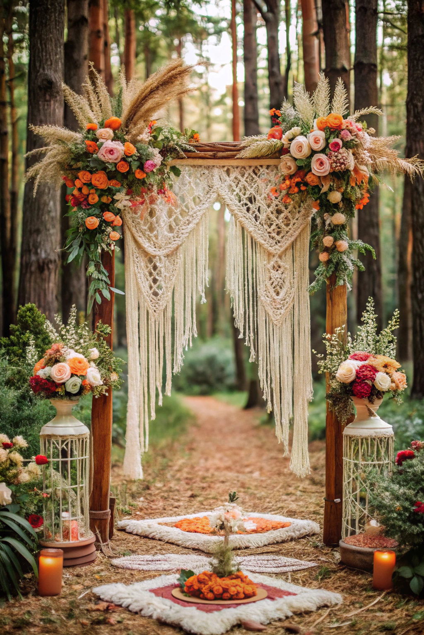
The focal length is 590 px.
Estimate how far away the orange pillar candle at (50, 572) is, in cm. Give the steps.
Opposite edges: (51, 548), (49, 595)
Physical size: about 24.9 cm
Size in pixels = sqrt((51 - 49)^2 + (595 - 548)^2) = 47 px
Distance from the camera = focal length * physical size / size in pixels = 590 * 24.9 / 47 = 312.6 cm
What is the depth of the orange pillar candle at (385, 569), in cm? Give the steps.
Opposite edges: (385, 549), (383, 590)
Physical size: about 21.5 cm
Size in pixels = sqrt((385 - 383)^2 + (590 - 549)^2) = 41 px
Distance from the camera = focal length * physical size / size in pixels = 590 * 21.5 / 41 = 309.4 cm
